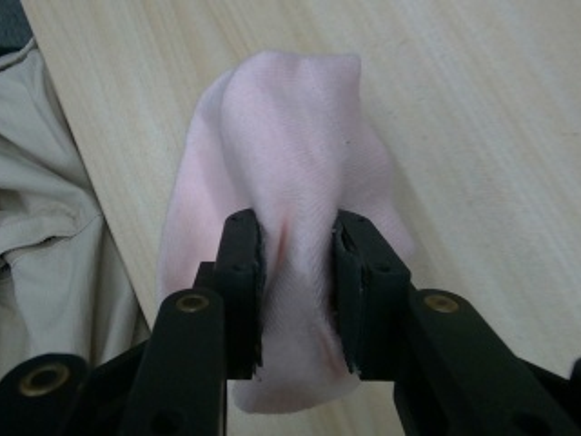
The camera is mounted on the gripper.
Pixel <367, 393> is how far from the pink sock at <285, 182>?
8.6cm.
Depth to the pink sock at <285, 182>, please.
8.9cm.
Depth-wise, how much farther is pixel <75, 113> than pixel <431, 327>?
9.2cm.
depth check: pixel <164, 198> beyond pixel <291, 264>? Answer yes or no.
Yes.
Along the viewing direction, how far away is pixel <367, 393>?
13.5cm.
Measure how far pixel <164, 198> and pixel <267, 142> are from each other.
7.4cm.
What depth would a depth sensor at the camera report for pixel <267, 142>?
8.9cm.
